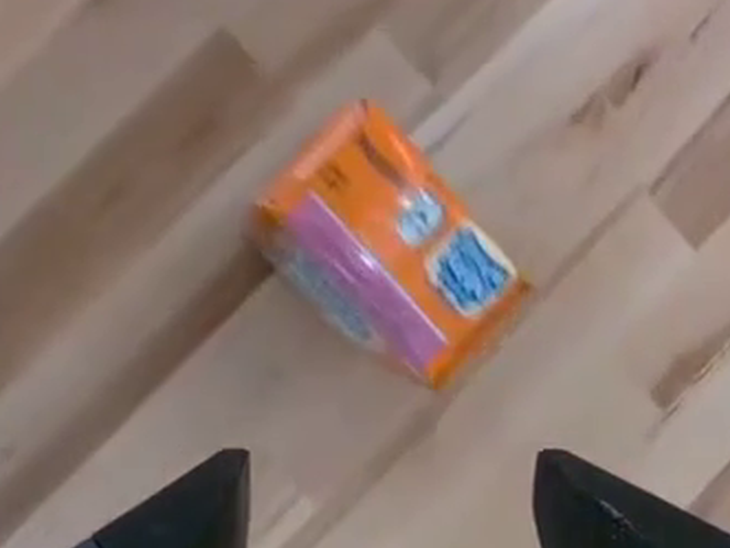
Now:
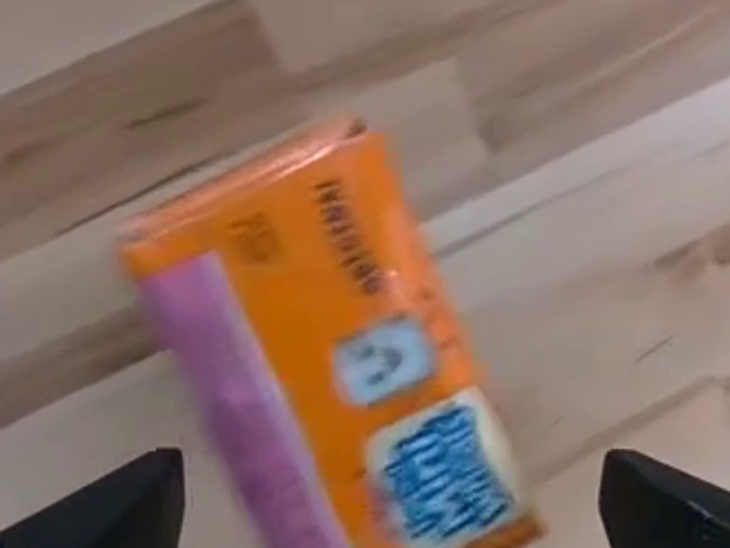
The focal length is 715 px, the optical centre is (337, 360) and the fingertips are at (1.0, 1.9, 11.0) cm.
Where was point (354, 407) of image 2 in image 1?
[411, 249]
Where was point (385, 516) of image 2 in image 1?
[445, 299]
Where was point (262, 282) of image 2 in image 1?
[343, 200]
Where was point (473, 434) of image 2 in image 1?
[476, 243]
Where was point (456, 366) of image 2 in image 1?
[456, 211]
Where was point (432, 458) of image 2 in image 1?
[459, 262]
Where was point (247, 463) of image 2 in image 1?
[365, 297]
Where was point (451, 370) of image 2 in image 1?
[454, 214]
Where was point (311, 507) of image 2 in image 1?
[405, 308]
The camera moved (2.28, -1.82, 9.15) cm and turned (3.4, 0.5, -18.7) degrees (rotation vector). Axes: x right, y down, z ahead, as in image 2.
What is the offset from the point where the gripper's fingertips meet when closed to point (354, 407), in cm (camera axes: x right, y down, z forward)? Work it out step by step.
Match in image 1: (411, 249)
Lens distortion: small
With the camera's turn undone = (411, 249) rotated by (-3.4, -0.5, 18.7) degrees = (429, 320)
Parallax in y = 320 - 407 = -87 px
Pixels from centre = 320 - 360 = -40 px
Depth = (focal length * move down - pixels from centre * move ahead) / parallax = (715 * (-1.82) - (-40) * 9.15) / (-87) = (-1301.3 - (-366)) / (-87) = -935.3 / (-87) = 10.8 cm
Right of the camera = (x - centre x) * depth / focal length = (354 - 337) * 10.8 / 715 = 0.3 cm
Down from the camera = (y - centre y) * depth / focal length = (407 - 360) * 10.8 / 715 = 0.7 cm
From the fingertips = (right, down, depth) - fingertips = (0.3, 0.7, 10.8) - (1.0, 1.9, 11.0) = (-0.7, -1.2, -0.2) cm
Would closing now pinch that exact spot? maybe
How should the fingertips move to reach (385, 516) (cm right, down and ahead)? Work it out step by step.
Match in image 1: (445, 299)
Lens distortion: small
With the camera's turn undone = (445, 299) rotated by (-3.4, -0.5, 18.7) degrees = (445, 378)
Parallax in y = 378 - 516 = -138 px
Pixels from centre = 378 - 360 = 18 px
Depth = (focal length * move down - pixels from centre * move ahead) / parallax = (715 * (-1.82) - 18 * 9.15) / (-138) = (-1301.3 - 164.7) / (-138) = -1466 / (-138) = 10.6 cm
Right of the camera = (x - centre x) * depth / focal length = (385 - 337) * 10.6 / 715 = 0.7 cm
Down from the camera = (y - centre y) * depth / focal length = (516 - 360) * 10.6 / 715 = 2.3 cm
From the fingertips = (right, down, depth) - fingertips = (0.7, 2.3, 10.6) - (1.0, 1.9, 11.0) = (-0.3, 0.4, -0.4) cm
Would closing now pinch that exact spot? yes
